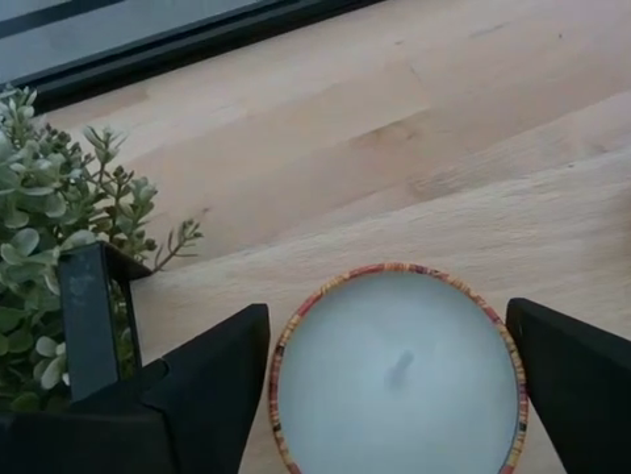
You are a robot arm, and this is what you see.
The fingertips lie closer to one of the green plant @ (28, 196) and the round white candle @ (398, 379): the round white candle.
